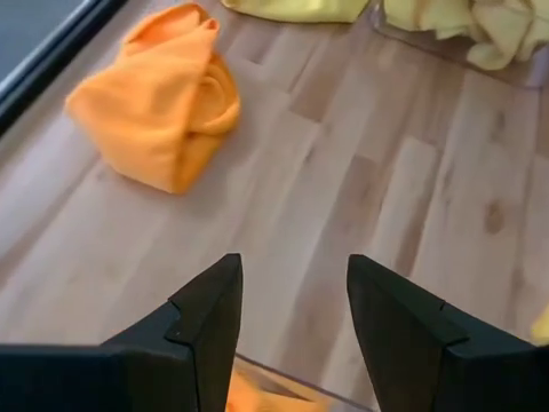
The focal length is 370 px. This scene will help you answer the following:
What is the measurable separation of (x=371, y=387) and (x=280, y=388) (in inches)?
2.86

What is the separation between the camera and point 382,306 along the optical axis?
8.0cm

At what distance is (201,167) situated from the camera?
1.167ft

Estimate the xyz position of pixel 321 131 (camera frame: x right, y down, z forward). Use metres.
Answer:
(0.050, -0.079, 0.394)

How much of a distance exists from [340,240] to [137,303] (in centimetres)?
18.5

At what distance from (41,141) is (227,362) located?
36.2cm

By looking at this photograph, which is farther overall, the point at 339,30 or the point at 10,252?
the point at 339,30

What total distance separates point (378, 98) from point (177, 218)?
0.258 meters

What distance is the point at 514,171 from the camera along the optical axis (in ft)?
1.307

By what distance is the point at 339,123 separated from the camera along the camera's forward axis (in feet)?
1.314

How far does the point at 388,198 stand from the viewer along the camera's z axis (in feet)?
1.209

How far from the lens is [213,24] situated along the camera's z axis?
382 mm

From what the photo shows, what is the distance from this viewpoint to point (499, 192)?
384 millimetres

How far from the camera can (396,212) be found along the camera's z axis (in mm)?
363

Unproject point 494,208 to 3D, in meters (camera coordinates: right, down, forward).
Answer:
(0.222, 0.003, 0.376)

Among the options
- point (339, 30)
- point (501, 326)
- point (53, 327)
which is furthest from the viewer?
point (339, 30)

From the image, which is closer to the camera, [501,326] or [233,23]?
[501,326]
